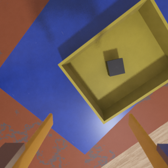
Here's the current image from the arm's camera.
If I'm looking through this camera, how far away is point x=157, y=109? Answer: 31.6 centimeters
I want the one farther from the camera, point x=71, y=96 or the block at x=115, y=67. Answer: point x=71, y=96
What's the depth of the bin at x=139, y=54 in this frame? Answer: 29.0 centimeters
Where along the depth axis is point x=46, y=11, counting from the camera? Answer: 29.0 centimeters
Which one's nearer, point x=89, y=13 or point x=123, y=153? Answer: point x=89, y=13
